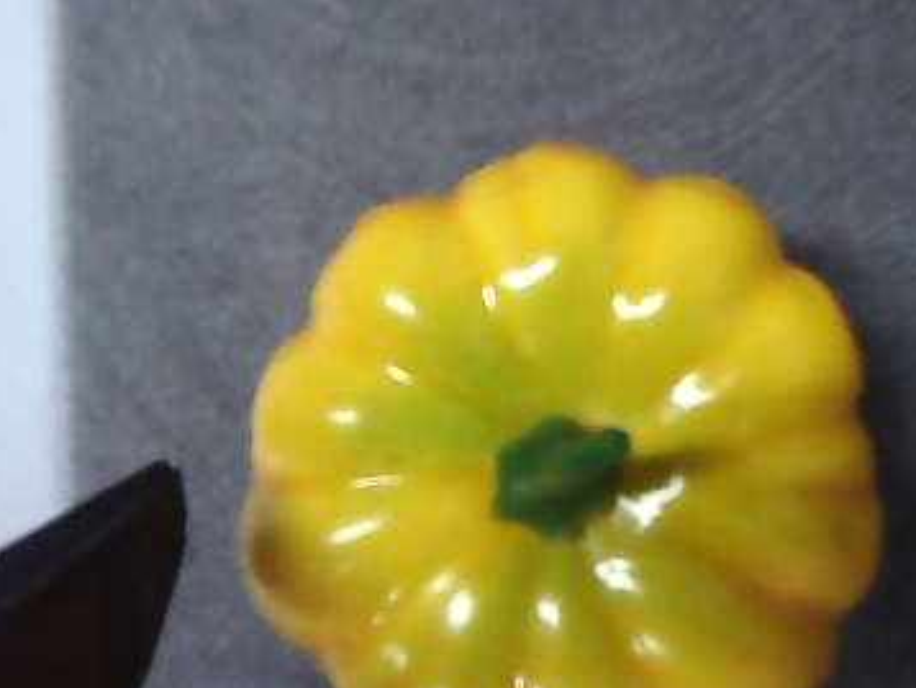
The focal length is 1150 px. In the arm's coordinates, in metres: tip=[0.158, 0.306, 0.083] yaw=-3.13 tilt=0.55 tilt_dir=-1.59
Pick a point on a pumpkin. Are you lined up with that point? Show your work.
Pumpkin: at (447, 632)
Spot straight below the gripper: (591, 497)
Error right in the picture ≈ -0.014 m
Error up in the picture ≈ -0.014 m
Picture right, in the arm's axes = (cos(yaw), sin(yaw)) = (cos(-3.13), sin(-3.13)) = (-1.000, -0.012)
Picture up, in the arm's axes = (-sin(yaw), cos(yaw)) = (0.012, -1.000)
Move = error right · picture right + error up · picture up = -0.014 · (-1.000, -0.012) + (-0.014) · (0.012, -1.000) = (0.014, 0.014) m
New position = tip + move = (0.158, 0.306) + (0.014, 0.014) = (0.172, 0.320) m
Length of the move = √(0.014² + 0.014²) = 0.01980 m
Lined up (within 0.02 m)? 0.01980 < 0.02, so yes
